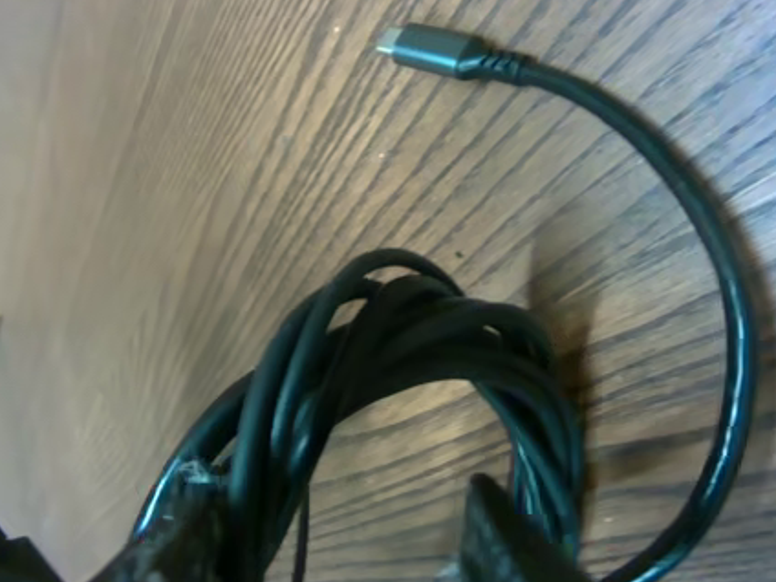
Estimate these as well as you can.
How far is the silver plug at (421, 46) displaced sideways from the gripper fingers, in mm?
Close to 14 mm right.
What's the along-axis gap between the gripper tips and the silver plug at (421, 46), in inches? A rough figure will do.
I'd say 4 in.
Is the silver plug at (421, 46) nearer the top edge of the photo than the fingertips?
Yes.
